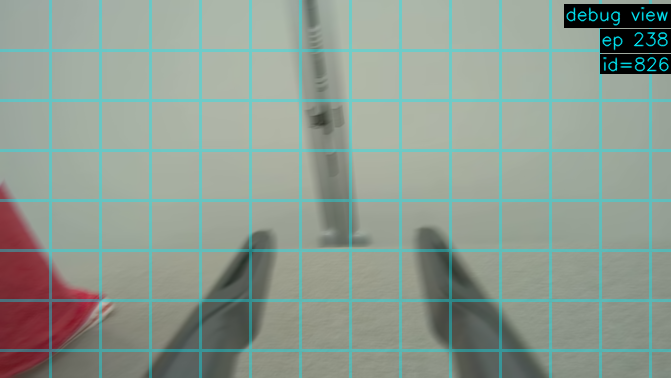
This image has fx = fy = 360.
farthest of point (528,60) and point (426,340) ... point (528,60)
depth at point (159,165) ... 822 millimetres
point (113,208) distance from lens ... 891 millimetres
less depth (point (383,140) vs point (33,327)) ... point (33,327)
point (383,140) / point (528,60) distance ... 276 millimetres
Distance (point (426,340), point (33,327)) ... 356 millimetres
